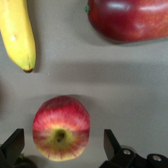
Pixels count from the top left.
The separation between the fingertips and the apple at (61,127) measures 3.1 cm.
